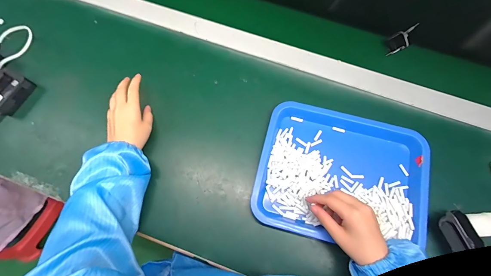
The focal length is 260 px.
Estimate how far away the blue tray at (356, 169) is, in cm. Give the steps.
Endpoints: (259, 160), (429, 201)
Physical size: about 31.0 cm
Size in pixels = sqrt((429 - 259)^2 + (201 - 160)^2) = 175 px
Distance = focal length * physical size / size in pixels = 260 * 31.0 / 175 = 46.1 cm
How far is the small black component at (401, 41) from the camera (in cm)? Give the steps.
Endpoints: (384, 41), (419, 24)
Physical size: about 8.1 cm
Size in pixels = sqrt((419 - 384)^2 + (41 - 24)^2) = 39 px
Distance = focal length * physical size / size in pixels = 260 * 8.1 / 39 = 54.0 cm
